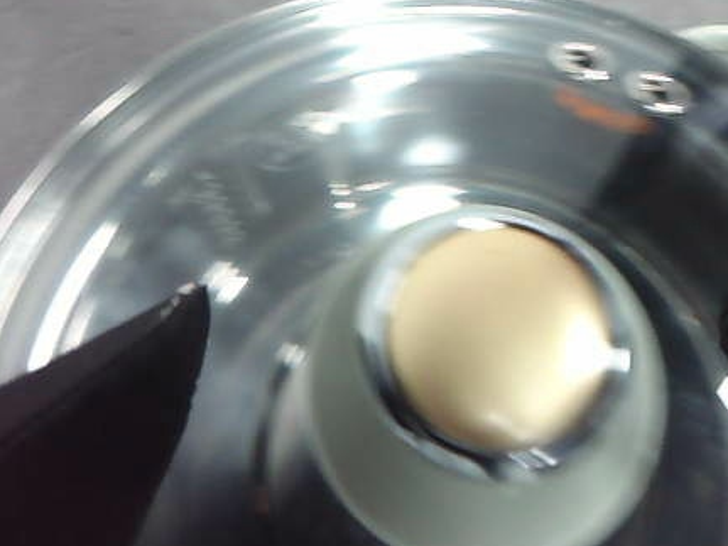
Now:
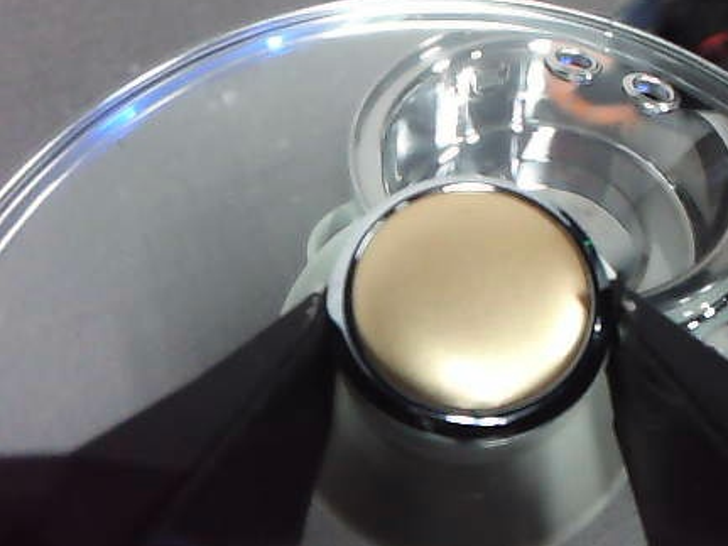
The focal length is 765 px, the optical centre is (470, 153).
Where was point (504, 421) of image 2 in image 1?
moved
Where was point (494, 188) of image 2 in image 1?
moved
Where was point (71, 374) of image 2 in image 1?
out of view
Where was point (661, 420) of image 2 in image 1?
on the gripper
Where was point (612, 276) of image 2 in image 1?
moved
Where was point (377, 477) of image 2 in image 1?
moved
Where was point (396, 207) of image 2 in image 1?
moved
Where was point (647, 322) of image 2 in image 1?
on the gripper
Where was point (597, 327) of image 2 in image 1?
on the gripper
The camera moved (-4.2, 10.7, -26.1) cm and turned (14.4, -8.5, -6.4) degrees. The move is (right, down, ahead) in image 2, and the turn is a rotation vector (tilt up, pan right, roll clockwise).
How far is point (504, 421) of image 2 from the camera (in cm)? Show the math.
In image 1: it moved, so can't triangulate
Estimated depth ≈ 10.2 cm
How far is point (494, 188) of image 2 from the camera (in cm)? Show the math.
In image 1: it moved, so can't triangulate
Estimated depth ≈ 12.3 cm
